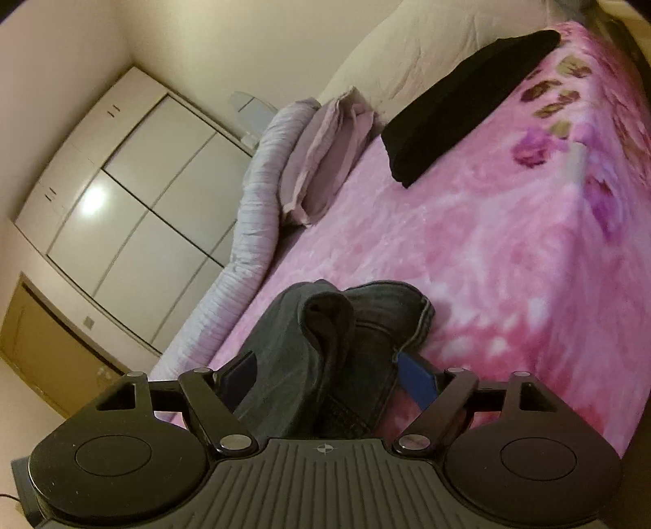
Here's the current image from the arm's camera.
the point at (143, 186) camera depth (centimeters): 215
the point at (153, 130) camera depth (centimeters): 214
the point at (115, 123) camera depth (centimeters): 199
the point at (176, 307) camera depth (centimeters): 229
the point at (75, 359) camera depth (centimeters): 200
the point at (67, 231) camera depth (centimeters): 193
